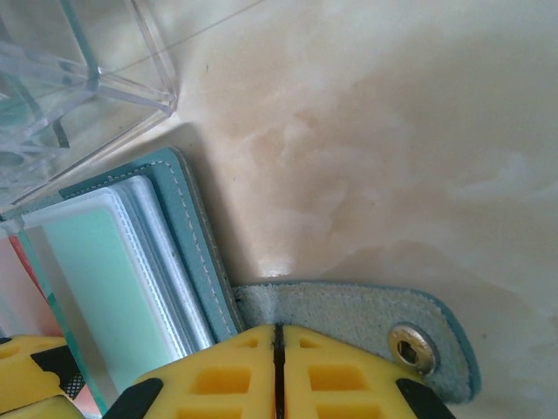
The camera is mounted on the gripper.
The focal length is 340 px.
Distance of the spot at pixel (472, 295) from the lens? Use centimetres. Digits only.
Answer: 6.9
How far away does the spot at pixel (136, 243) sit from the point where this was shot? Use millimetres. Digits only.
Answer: 88
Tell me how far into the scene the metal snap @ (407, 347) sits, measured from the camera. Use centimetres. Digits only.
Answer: 7.8
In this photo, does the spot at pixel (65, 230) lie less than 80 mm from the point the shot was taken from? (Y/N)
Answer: N
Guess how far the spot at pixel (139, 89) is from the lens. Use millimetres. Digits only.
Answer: 91
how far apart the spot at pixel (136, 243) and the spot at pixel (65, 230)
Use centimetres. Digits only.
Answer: 3.0
